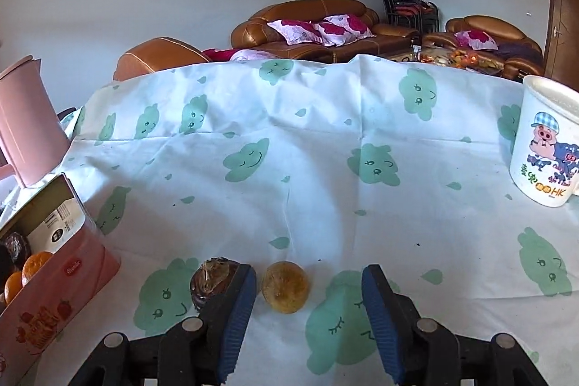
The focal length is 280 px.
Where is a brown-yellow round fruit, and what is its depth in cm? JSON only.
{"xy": [285, 287], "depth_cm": 13.9}
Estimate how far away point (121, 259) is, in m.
0.182
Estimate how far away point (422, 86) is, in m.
0.272
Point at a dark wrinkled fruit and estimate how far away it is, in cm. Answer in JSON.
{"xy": [212, 279], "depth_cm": 14.1}
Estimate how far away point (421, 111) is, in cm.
27.5
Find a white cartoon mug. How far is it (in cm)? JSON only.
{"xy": [542, 177], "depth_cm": 17.4}
